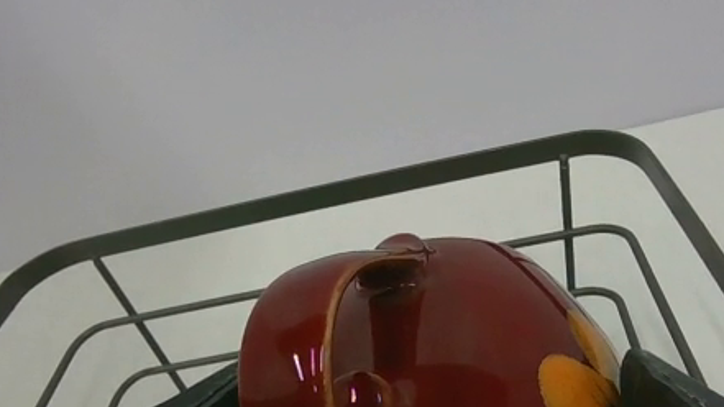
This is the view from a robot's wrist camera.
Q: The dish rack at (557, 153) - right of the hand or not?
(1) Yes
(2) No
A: 1
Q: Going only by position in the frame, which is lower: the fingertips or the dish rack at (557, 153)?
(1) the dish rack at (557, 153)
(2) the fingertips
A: 2
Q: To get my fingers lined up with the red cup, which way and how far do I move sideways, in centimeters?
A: 0.3 cm to the left.
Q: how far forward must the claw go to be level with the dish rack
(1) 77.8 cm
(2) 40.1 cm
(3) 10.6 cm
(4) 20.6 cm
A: 3
